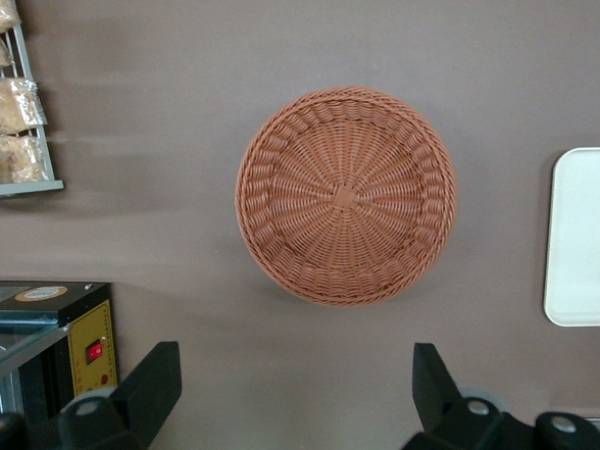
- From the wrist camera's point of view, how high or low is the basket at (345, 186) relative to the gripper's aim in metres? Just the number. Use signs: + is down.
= -0.035
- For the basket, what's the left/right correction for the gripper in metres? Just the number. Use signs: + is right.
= 0.037
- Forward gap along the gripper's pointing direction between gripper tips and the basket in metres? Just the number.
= 0.410
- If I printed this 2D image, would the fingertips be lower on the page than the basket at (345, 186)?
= yes
